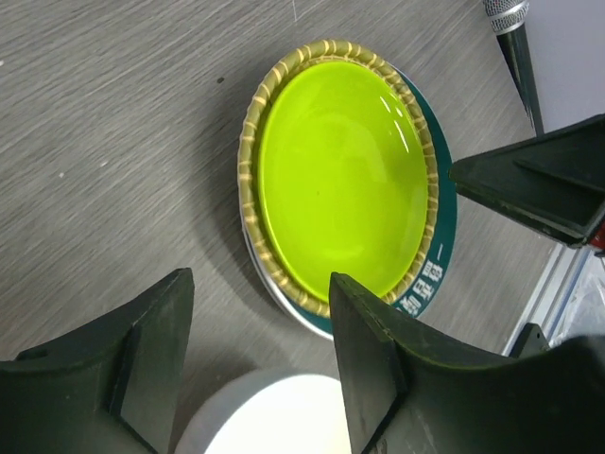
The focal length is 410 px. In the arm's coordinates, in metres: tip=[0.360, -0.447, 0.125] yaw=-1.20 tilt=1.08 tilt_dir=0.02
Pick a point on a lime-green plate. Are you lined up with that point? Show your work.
Lime-green plate: at (342, 174)
Where the gripper would land if it went straight down: (167, 275)
Offset right in the picture ~ 0.110 m
Offset up in the picture ~ 0.067 m
Picture right, in the arm's axes = (cos(yaw), sin(yaw)) = (cos(-1.20), sin(-1.20)) = (0.362, -0.932)
Picture up, in the arm's axes = (-sin(yaw), cos(yaw)) = (0.932, 0.362)
Move = offset right * picture right + offset up * picture up = 0.110 * (0.362, -0.932) + 0.067 * (0.932, 0.362) = (0.102, -0.078) m
Target = tip + move = (0.360, -0.447) + (0.102, -0.078) = (0.462, -0.525) m
Distance to move = sqrt(0.102**2 + (-0.078)**2) = 0.128 m
Lined up (within 0.02 m)? 0.128 >= 0.02, so no
